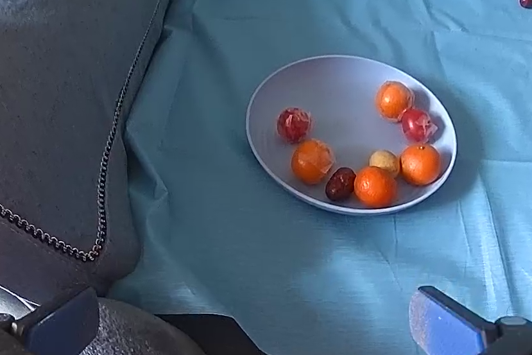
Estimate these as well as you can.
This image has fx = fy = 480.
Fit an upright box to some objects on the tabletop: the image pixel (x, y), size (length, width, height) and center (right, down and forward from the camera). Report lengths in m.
dark red berry: [339, 186], [0.028, 0.018, 0.021], [0.064, 0.010, 0.405] m

